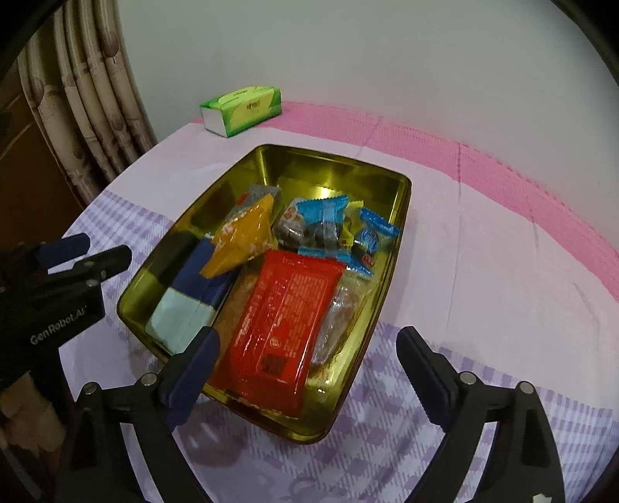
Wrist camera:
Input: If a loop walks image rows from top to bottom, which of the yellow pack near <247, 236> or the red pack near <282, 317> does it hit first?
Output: the yellow pack
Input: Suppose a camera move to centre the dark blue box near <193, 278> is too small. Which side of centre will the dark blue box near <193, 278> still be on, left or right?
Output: left
